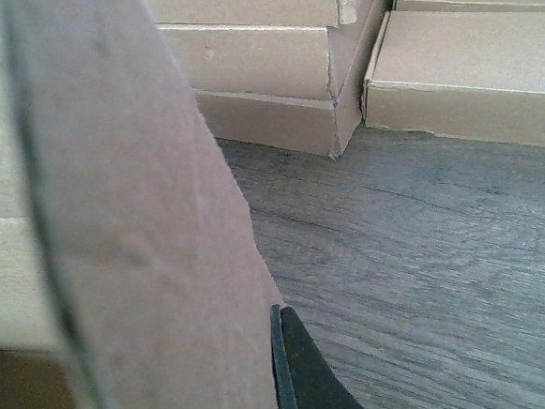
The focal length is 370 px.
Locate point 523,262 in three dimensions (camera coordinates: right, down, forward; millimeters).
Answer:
(171, 39, 253)

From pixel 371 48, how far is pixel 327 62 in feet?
0.348

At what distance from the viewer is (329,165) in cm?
32.3

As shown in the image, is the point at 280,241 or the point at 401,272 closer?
the point at 401,272

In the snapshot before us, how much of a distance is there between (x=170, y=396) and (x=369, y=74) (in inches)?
11.63

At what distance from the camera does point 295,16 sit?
222 mm

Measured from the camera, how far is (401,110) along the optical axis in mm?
308

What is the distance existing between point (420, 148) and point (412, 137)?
14mm

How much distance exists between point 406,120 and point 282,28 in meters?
0.142

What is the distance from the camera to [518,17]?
0.296 m

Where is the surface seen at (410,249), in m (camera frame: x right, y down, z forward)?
(0.101, 0.033, 0.272)

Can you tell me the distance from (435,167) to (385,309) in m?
0.126

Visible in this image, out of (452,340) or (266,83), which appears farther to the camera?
(266,83)

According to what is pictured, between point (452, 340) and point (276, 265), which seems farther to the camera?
point (276, 265)

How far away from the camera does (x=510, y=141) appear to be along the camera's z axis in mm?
299

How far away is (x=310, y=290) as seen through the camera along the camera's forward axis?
27.1 centimetres

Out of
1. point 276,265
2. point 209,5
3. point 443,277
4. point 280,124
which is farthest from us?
point 280,124

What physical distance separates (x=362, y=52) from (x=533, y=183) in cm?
16.8

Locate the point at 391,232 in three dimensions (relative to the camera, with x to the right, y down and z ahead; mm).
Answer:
(90, 21, 282)

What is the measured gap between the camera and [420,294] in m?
0.255

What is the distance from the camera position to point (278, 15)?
22.6 centimetres

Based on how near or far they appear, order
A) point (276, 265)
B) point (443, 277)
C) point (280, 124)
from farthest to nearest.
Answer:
point (280, 124) > point (276, 265) > point (443, 277)

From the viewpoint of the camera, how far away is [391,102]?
0.305 m
